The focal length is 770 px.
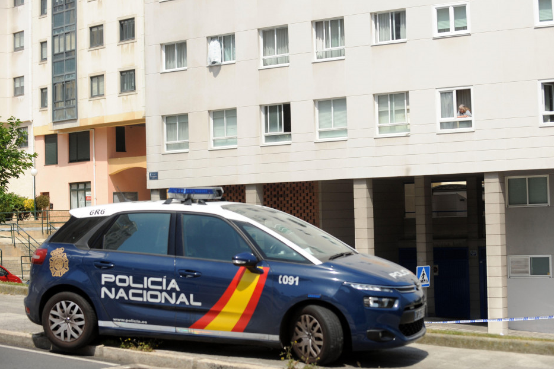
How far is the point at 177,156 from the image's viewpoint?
31.2 meters

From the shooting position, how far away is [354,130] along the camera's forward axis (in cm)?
2690

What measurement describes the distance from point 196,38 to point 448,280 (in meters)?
13.9

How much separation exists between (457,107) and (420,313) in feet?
60.2

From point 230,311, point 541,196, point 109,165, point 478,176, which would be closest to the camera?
point 230,311

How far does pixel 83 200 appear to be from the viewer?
4374cm

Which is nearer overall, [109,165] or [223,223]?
[223,223]

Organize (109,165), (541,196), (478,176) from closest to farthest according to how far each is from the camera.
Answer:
(541,196)
(478,176)
(109,165)

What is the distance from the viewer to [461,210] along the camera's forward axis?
32.1 metres

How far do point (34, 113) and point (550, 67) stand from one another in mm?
31652

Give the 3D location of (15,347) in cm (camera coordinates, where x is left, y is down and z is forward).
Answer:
(317, 198, 935)

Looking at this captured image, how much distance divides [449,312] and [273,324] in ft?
79.1

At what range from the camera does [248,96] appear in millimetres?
29169

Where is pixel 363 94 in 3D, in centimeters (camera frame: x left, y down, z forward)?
(-302, -312, 2676)

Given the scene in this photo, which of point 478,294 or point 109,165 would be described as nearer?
point 478,294

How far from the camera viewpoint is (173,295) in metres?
8.25

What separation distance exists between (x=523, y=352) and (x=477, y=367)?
0.92m

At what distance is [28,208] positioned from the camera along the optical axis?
44.3 meters

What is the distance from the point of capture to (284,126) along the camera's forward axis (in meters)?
28.5

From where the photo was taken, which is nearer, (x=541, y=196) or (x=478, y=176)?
(x=541, y=196)

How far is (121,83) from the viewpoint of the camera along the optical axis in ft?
133

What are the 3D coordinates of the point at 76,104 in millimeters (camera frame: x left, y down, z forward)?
(11010, -4388, 42358)

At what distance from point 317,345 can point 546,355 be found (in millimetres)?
2543
